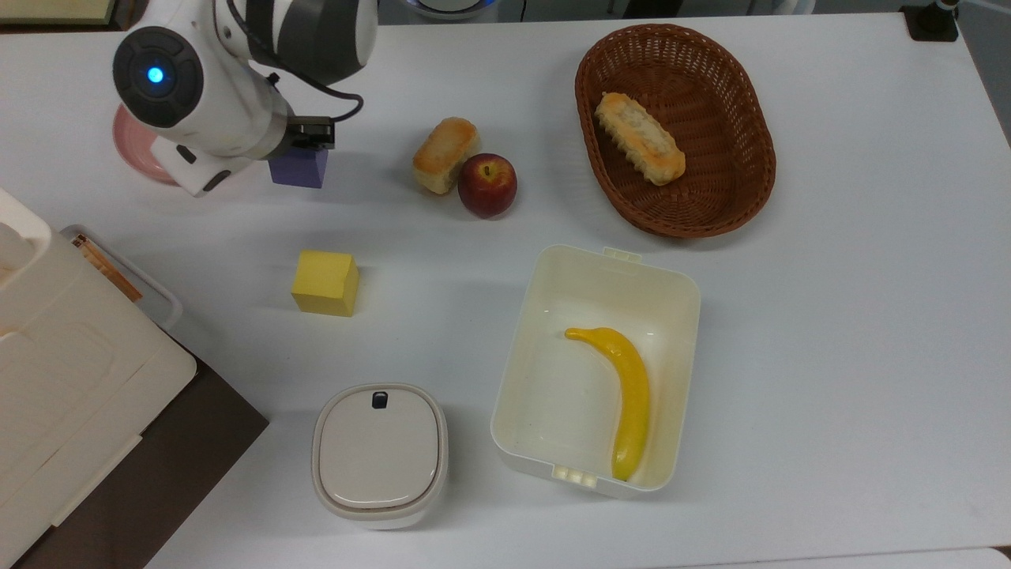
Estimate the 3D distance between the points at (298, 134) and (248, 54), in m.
0.18
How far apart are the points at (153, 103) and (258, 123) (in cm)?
11.4
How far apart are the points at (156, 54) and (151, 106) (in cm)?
3.8
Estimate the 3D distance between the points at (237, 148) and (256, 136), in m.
0.02
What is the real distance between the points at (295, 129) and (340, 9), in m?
0.23
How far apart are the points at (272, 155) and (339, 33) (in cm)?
22.4
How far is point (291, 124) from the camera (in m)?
0.72
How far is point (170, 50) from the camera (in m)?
0.51
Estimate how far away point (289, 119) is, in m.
0.71
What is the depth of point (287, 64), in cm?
57.6
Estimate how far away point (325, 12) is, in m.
0.54
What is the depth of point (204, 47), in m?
0.52
